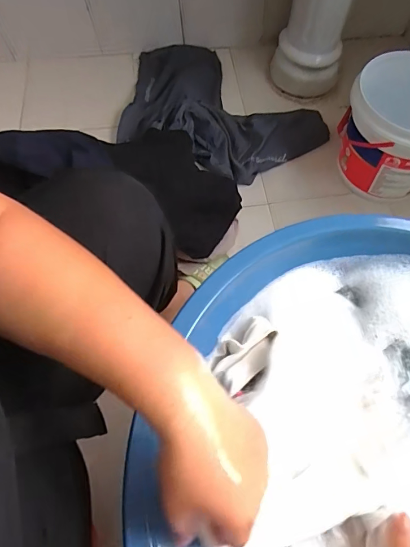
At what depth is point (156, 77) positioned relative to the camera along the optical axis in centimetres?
110.9

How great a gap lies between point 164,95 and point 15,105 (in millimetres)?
600

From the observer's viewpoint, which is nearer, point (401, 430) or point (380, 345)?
point (401, 430)

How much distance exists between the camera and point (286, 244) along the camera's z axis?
1.485ft

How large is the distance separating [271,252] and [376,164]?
1.719ft

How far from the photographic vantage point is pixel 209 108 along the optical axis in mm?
984

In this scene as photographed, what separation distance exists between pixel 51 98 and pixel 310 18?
879 mm

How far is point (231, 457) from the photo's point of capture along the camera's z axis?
27.9cm

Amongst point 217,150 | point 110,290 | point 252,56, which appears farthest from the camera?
point 252,56

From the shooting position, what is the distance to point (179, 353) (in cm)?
29.0

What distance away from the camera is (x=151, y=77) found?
3.672 ft

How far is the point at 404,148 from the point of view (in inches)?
29.61

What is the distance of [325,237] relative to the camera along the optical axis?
457 millimetres

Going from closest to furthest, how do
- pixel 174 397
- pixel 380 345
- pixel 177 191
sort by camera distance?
pixel 174 397 < pixel 380 345 < pixel 177 191

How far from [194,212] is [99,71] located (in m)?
0.736

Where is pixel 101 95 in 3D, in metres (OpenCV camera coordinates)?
(-0.327, -0.576, 1.265)

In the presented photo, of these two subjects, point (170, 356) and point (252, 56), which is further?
point (252, 56)

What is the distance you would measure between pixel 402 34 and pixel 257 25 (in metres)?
0.495

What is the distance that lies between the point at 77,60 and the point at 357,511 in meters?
1.332

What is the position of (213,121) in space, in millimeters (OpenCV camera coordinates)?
(24, -388, 978)

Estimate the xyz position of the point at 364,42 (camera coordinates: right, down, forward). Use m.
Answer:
(0.507, -0.733, 1.140)

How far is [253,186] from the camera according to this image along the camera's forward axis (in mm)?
972

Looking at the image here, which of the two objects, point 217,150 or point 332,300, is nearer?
point 332,300
